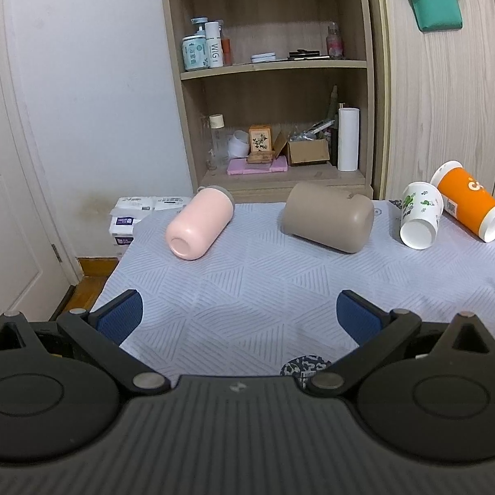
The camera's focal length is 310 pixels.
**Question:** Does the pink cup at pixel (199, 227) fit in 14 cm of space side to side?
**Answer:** Yep.

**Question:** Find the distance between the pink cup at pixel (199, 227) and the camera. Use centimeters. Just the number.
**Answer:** 38.4

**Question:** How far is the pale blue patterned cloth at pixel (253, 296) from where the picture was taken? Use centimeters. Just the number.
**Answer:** 33.3

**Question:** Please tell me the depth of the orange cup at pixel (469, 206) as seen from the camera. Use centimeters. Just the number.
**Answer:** 35.8

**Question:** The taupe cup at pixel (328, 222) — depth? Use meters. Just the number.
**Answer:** 0.360

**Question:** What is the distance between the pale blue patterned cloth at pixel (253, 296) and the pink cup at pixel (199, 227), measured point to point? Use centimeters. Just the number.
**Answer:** 11.2

